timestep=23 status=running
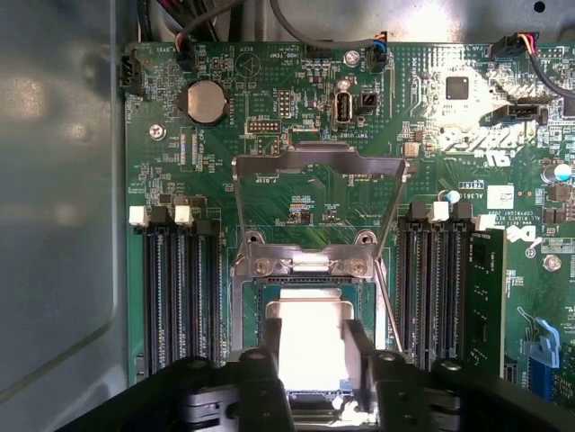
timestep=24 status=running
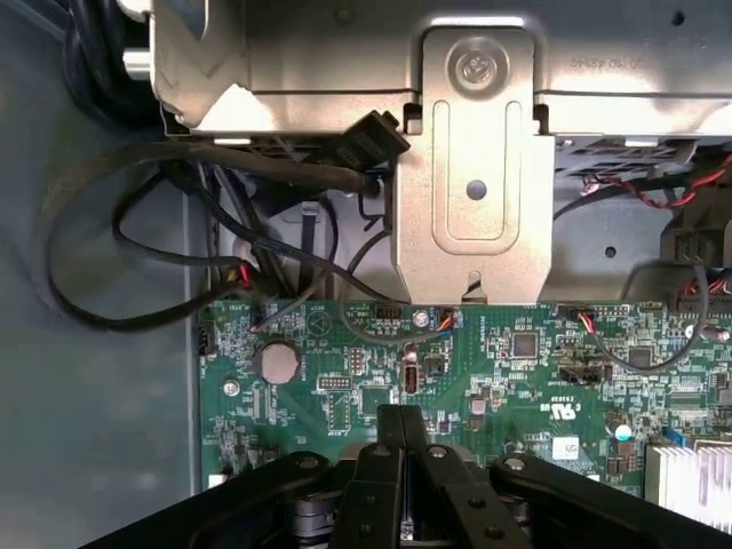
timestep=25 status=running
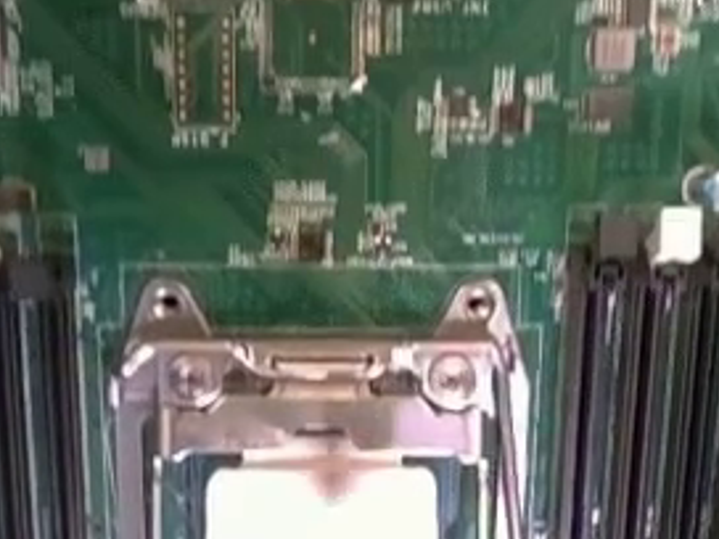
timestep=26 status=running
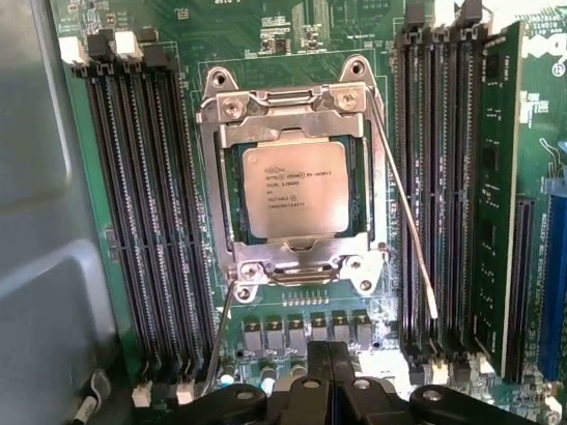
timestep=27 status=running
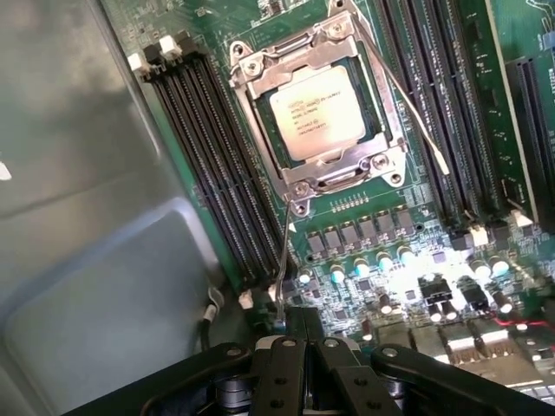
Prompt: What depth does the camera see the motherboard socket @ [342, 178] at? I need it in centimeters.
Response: 18.8 cm.

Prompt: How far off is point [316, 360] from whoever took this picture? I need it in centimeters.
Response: 10.5 cm.

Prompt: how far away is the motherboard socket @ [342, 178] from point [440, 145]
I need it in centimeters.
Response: 5.3 cm.

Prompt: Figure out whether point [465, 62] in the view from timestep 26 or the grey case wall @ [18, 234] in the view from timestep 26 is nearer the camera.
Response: The grey case wall @ [18, 234] in the view from timestep 26.

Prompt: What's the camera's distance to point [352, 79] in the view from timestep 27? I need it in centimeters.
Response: 17.3 cm.

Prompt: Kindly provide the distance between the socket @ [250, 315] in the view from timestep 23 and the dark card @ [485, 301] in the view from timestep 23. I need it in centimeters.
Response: 10.8 cm.

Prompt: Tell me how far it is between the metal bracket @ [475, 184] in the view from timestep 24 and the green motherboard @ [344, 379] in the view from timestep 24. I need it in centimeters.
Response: 12.6 cm.

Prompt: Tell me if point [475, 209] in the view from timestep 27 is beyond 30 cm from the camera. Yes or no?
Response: No.

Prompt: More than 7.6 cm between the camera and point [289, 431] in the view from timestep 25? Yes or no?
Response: Yes.

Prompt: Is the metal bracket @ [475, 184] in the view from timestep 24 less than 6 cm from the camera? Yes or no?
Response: No.

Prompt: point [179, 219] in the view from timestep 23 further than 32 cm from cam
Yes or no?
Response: No.

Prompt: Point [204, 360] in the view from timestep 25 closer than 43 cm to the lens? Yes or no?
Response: Yes.

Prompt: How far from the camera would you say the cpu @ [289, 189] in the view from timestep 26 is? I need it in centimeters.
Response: 17.0 cm.

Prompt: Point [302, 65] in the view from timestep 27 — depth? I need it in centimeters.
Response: 17.2 cm.

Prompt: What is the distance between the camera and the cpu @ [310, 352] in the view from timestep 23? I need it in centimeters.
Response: 16.0 cm.

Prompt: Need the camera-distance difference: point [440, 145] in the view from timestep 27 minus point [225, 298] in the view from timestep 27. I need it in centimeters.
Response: -4.2 cm.

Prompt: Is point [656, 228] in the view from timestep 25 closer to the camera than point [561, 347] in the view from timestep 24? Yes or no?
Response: Yes.

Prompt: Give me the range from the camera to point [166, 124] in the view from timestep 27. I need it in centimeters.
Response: 20.1 cm.

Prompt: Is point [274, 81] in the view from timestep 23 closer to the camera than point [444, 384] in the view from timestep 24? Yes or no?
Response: Yes.

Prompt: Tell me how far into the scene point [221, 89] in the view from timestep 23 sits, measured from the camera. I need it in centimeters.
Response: 16.8 cm.

